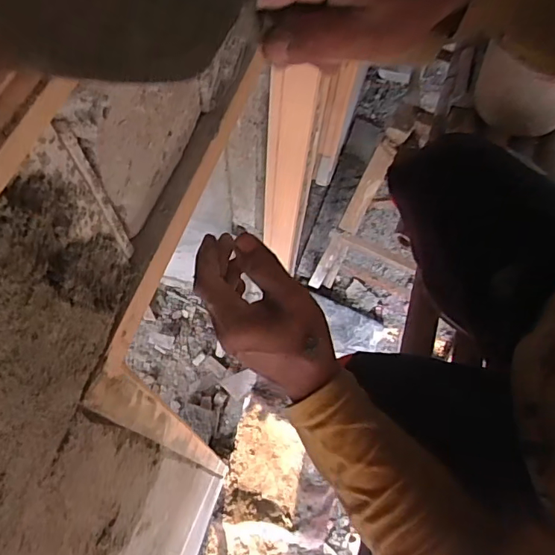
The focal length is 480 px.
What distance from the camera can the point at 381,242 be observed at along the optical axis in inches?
114.42

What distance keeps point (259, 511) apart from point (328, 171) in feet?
6.279

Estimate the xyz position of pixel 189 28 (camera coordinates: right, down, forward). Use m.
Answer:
(-0.042, -0.120, 0.231)

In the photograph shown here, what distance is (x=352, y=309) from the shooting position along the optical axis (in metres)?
2.676

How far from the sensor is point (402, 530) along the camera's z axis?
1.054 ft

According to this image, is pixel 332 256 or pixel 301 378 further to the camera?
pixel 332 256

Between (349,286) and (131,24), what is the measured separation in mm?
2593

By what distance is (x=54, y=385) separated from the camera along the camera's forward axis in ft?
1.049

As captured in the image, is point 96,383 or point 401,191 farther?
point 401,191

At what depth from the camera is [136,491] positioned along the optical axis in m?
0.635

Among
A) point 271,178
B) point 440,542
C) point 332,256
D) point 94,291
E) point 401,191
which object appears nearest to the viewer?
point 440,542

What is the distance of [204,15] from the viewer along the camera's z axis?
0.761ft

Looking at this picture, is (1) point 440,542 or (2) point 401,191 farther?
(2) point 401,191

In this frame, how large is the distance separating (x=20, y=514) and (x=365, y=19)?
388 millimetres

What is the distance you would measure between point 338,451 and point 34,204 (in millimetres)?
246

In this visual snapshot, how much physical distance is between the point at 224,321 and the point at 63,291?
0.104 m

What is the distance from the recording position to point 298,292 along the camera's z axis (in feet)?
1.065

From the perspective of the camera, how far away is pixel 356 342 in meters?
2.633

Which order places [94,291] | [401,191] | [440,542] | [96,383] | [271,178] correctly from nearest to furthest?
[440,542]
[94,291]
[96,383]
[401,191]
[271,178]

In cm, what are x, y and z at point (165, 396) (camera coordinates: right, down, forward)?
(-57.6, 61.1, 244.6)

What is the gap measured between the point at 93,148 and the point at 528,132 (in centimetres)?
95.3

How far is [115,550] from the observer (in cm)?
60.5

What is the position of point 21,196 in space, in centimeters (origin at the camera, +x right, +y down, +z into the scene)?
(-13.3, -4.2, 24.7)
